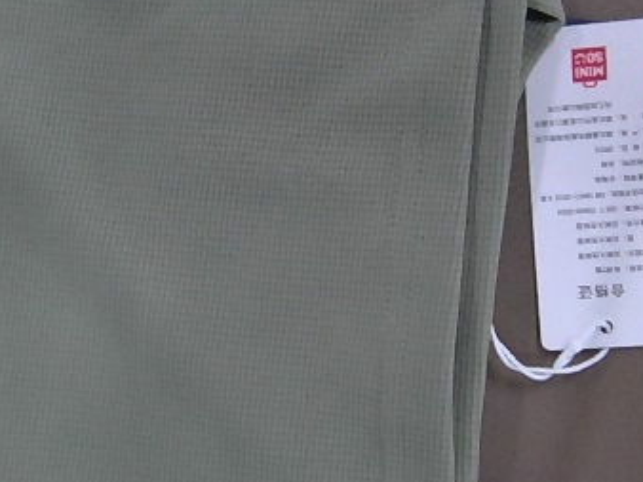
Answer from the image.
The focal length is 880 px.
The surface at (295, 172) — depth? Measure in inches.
10.9 inches
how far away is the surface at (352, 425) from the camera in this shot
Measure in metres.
0.274 metres
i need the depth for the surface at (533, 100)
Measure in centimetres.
27.9 centimetres
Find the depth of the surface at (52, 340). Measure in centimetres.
28.6 centimetres
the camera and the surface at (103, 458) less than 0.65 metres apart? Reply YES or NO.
YES
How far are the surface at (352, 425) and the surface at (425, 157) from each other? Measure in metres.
0.087 metres
